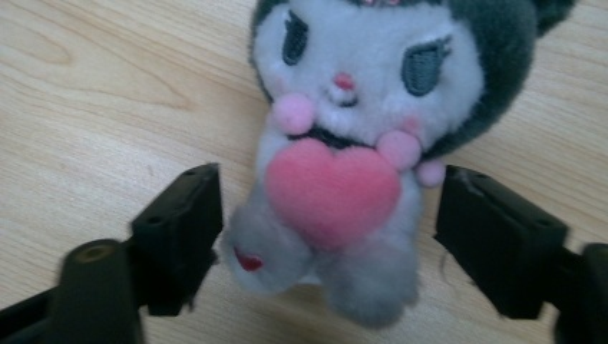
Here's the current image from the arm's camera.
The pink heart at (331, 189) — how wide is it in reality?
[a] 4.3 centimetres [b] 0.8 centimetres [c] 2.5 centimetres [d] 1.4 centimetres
[c] 2.5 centimetres
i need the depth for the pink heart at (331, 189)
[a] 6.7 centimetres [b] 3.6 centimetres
[a] 6.7 centimetres
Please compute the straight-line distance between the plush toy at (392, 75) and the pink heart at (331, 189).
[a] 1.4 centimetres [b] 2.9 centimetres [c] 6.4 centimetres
[b] 2.9 centimetres
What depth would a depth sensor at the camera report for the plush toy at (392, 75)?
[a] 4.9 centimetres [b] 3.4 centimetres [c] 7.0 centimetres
[c] 7.0 centimetres
